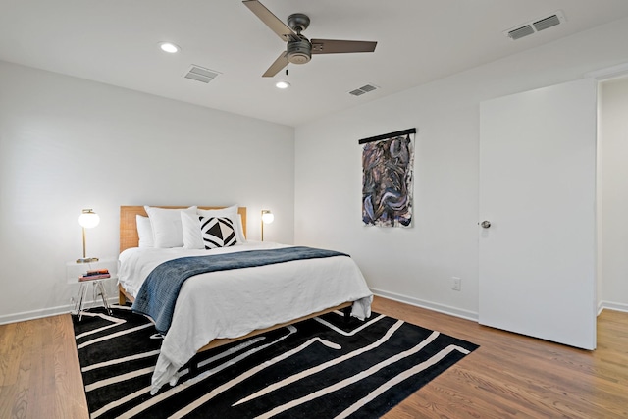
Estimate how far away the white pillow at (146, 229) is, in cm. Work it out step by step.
Endpoints: (143, 215), (146, 247)
Actual size ≈ 37.3 cm
Apparent size = √((146 − 143)² + (247 − 215)²) = 32 px
Focal length ≈ 310 px
Distance from the camera = focal length × actual size ÷ apparent size = 310 × 37.3 ÷ 32 = 361.3 cm
